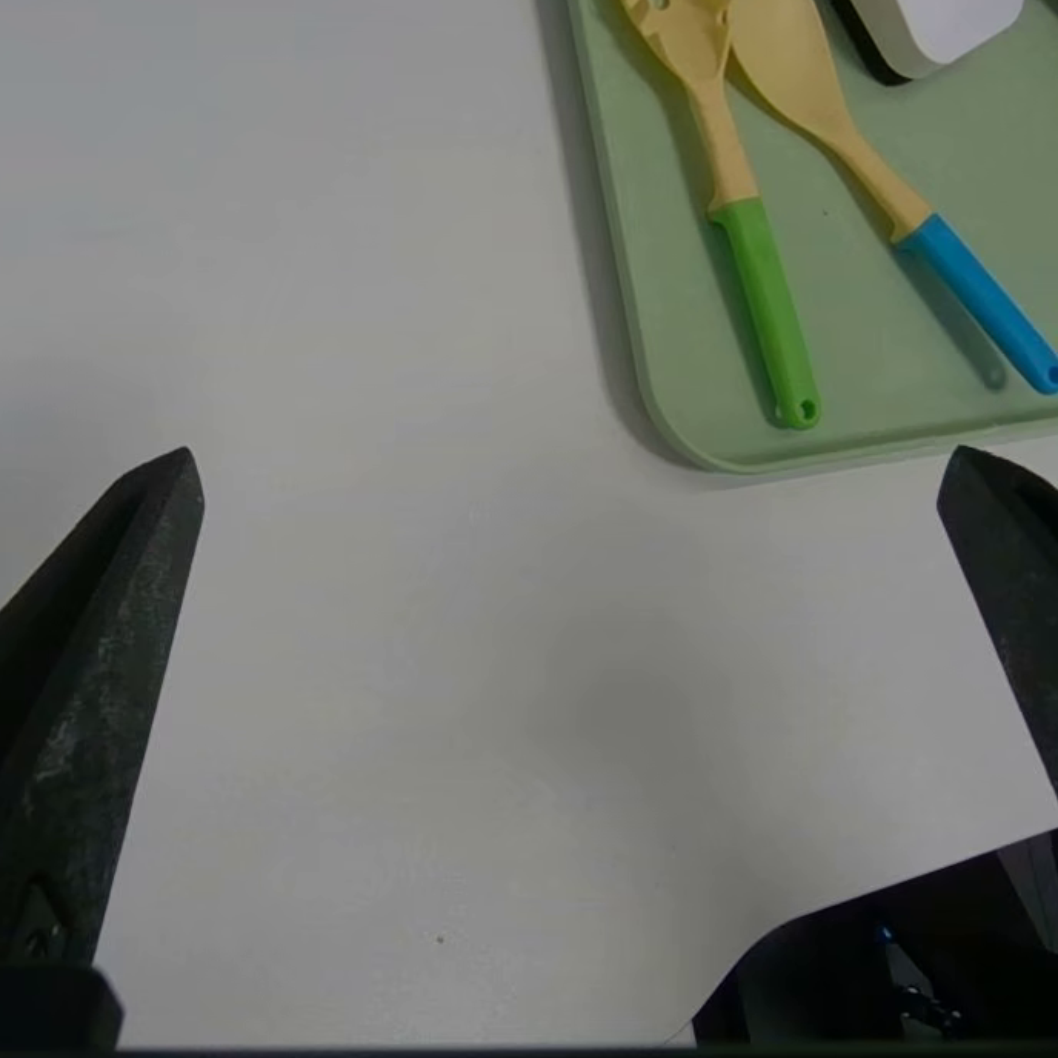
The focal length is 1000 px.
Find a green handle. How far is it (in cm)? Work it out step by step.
Position in the image: (741, 217)
Endpoints: (734, 201), (804, 427)
Size in pixels = sqrt((804 - 734)^2 + (427 - 201)^2) = 237 px
Real size ≈ 7.6 cm
Depth = focal length * real size / size in pixels = 1000 * 7.6 / 237 = 32.1 cm
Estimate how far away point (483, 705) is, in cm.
29.4
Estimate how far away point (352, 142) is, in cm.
30.0
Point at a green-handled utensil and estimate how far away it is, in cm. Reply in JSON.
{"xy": [666, 17], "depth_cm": 32.2}
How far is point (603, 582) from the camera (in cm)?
31.0
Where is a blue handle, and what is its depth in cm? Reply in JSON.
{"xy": [932, 240], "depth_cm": 34.3}
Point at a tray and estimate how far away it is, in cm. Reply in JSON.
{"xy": [1021, 136], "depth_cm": 37.6}
